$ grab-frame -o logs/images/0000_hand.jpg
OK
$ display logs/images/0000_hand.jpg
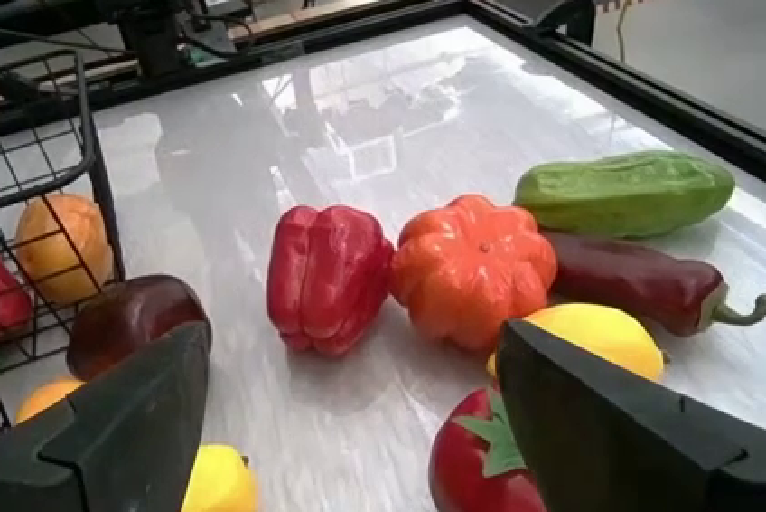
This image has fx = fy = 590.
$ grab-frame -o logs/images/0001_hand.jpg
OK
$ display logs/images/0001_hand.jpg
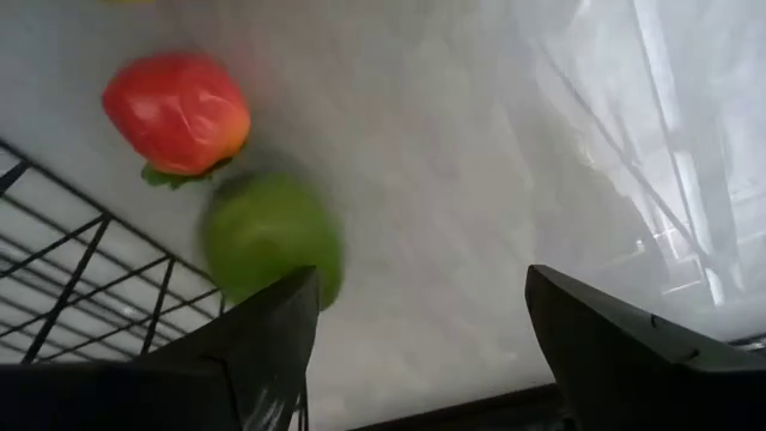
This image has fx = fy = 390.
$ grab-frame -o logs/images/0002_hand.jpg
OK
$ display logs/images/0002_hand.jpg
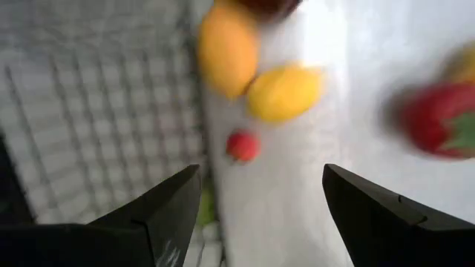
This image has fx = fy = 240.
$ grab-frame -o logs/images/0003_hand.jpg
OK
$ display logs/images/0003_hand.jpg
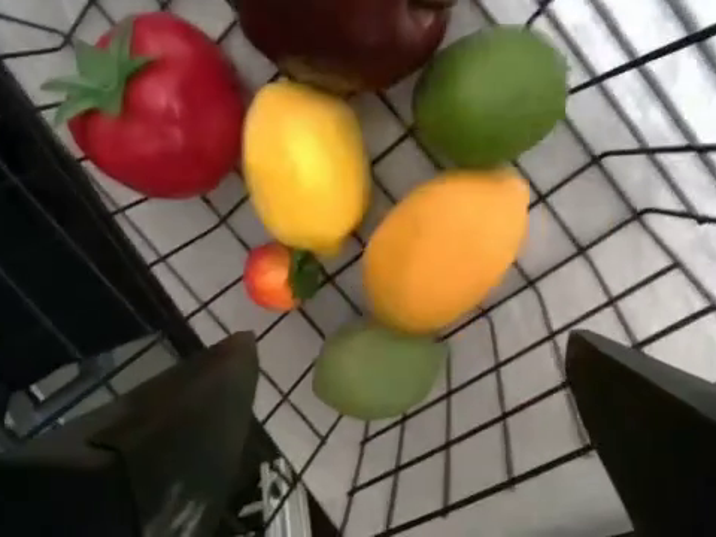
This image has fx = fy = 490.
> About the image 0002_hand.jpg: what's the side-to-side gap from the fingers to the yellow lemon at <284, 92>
2.6 centimetres right
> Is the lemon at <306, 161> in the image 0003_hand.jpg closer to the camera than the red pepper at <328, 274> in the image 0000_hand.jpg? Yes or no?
yes
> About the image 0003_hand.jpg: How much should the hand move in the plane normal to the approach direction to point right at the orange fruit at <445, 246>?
1.6 centimetres right, 0.4 centimetres up
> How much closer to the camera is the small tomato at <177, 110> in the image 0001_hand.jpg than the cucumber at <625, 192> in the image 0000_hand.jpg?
25.1 centimetres
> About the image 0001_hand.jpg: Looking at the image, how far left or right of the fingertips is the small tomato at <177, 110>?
6.0 centimetres left
